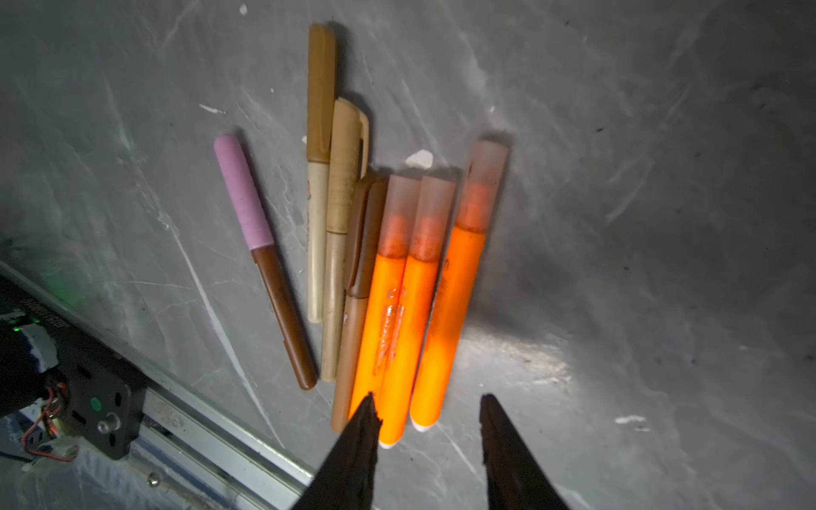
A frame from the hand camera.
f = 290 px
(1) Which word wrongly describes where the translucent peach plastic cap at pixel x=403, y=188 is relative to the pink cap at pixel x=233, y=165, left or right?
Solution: Left
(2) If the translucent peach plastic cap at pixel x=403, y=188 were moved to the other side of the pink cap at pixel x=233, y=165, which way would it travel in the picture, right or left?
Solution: Left
